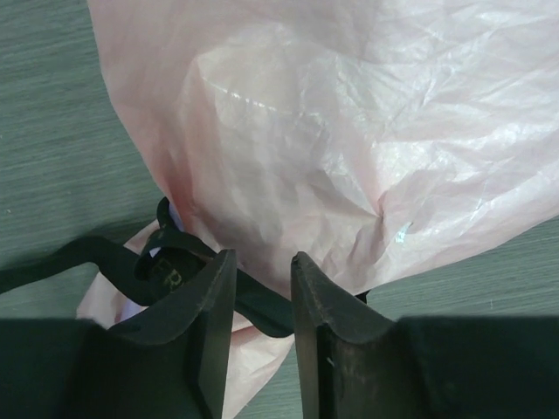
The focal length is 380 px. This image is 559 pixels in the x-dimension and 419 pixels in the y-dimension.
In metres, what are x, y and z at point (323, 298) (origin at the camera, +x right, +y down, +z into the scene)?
(0.011, 0.022, 0.094)

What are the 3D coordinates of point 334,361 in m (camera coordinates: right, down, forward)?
(0.009, 0.024, 0.060)

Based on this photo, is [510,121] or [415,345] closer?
[415,345]

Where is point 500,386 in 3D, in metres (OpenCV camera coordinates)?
(0.018, 0.015, 0.031)

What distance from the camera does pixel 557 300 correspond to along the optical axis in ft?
0.914

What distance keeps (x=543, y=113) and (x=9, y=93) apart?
0.302m

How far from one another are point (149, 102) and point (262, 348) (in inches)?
5.86

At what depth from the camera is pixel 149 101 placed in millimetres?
182

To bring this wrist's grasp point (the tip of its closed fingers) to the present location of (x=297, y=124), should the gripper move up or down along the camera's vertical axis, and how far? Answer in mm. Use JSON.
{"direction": "up", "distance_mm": 59}

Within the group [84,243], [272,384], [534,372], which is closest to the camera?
[534,372]

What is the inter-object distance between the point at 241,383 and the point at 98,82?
0.208m

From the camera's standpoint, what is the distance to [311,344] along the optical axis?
89mm

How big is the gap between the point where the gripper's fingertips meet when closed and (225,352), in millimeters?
39

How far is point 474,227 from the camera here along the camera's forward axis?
7.14 inches

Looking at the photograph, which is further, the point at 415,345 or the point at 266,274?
the point at 266,274

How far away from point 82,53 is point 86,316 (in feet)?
0.559

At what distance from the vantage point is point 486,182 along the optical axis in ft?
0.602

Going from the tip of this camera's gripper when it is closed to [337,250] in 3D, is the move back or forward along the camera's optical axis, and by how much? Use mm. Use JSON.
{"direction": "forward", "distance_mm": 28}

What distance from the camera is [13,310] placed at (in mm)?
265

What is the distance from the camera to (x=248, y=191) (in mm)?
176

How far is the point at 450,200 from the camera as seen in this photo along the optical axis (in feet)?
0.598

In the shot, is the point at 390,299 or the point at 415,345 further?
the point at 390,299

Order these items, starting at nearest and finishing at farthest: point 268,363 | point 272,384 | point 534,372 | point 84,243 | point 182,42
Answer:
point 534,372
point 182,42
point 268,363
point 84,243
point 272,384

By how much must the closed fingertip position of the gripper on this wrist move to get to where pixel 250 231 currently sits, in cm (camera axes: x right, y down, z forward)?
(-0.7, -0.9, 3.1)

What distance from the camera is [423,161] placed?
0.609ft

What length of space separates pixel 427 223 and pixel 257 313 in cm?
8.9

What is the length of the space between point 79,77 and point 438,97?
21.1cm
